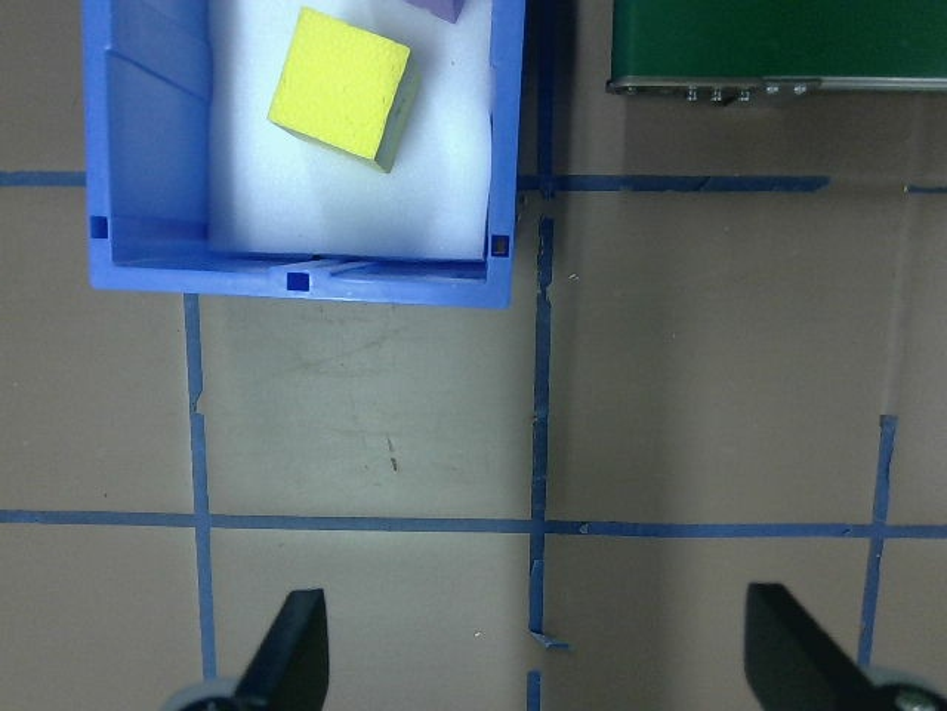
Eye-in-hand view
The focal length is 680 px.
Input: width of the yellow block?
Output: 0.060 m.
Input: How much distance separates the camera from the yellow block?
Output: 0.359 m.
